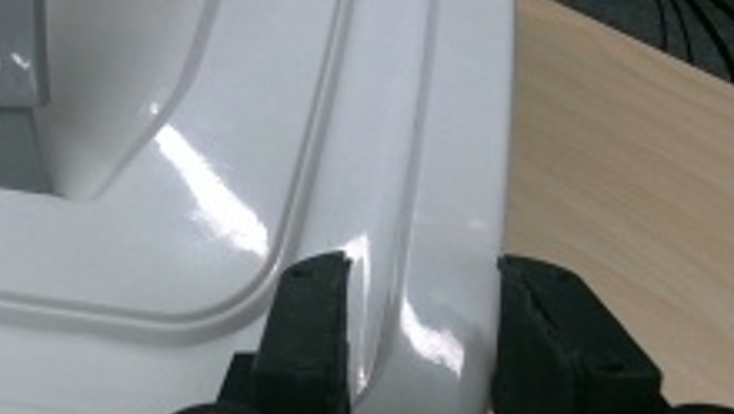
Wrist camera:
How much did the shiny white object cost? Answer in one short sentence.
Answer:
I can't tell its price from the photo.
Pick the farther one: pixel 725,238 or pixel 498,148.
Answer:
pixel 725,238
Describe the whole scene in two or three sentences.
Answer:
A glossy white object with rounded grooves and a grey part at its left edge fills most of the view, with bright reflections on its surface. To its right is a light wood-grain surface, and a dark area with black cables shows in the top right corner. Two black gripper fingers reach in from the bottom, on either side of the white object's edge.
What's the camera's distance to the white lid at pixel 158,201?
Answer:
14.3 cm
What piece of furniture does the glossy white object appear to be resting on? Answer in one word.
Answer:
Table
